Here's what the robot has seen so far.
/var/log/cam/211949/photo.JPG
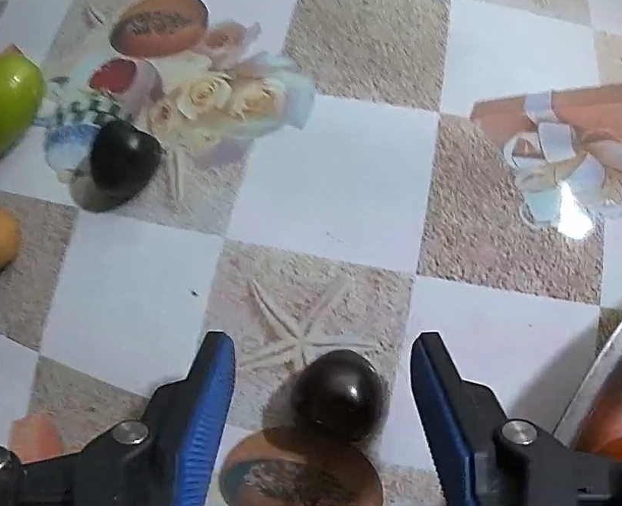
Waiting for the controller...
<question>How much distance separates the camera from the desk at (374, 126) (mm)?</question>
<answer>167 millimeters</answer>
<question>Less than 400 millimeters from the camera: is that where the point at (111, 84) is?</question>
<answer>yep</answer>
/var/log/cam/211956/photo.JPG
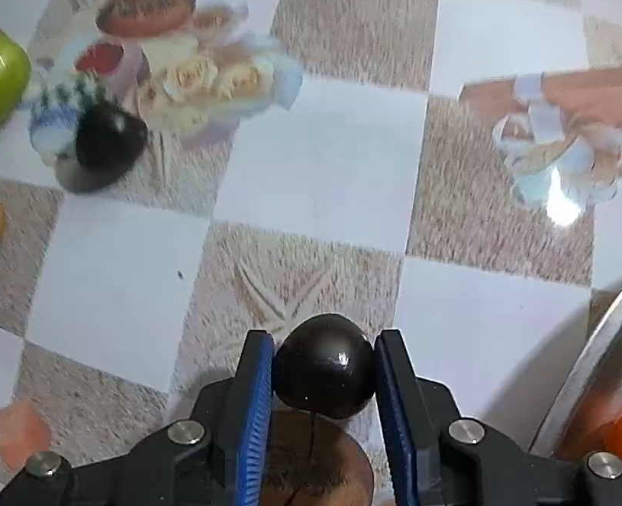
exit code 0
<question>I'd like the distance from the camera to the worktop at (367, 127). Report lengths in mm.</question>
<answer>163 millimeters</answer>
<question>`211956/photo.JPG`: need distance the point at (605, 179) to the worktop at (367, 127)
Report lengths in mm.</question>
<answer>93 millimeters</answer>
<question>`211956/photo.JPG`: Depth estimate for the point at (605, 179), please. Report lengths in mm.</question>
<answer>148 millimeters</answer>
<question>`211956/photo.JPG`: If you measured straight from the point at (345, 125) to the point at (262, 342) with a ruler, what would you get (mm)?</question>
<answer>88 millimeters</answer>
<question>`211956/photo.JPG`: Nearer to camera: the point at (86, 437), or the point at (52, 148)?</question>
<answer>the point at (86, 437)</answer>
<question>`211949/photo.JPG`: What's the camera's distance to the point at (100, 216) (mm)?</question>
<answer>175 millimeters</answer>
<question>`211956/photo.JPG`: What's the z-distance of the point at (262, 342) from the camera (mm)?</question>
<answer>115 millimeters</answer>
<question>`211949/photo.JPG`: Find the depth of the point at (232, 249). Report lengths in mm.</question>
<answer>163 millimeters</answer>
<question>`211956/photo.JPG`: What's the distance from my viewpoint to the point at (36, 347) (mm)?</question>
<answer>157 millimeters</answer>
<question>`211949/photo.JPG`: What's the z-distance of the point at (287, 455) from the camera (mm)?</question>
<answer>143 millimeters</answer>
